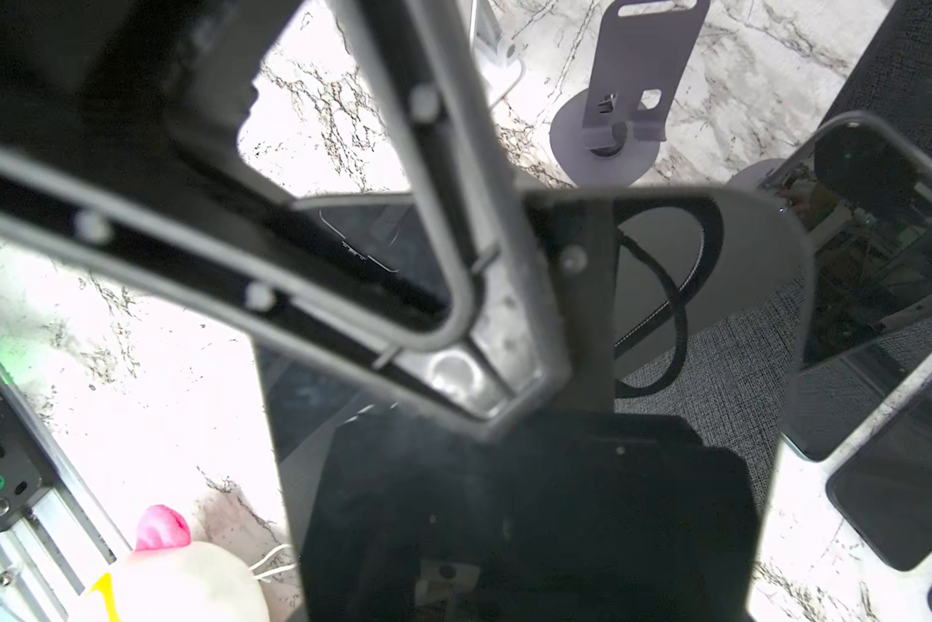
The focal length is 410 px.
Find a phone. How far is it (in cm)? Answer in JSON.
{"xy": [911, 251], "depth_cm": 13.7}
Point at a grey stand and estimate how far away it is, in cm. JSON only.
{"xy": [611, 125], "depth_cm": 28.5}
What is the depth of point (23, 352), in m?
0.331
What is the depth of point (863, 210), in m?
0.140
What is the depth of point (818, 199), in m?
0.146
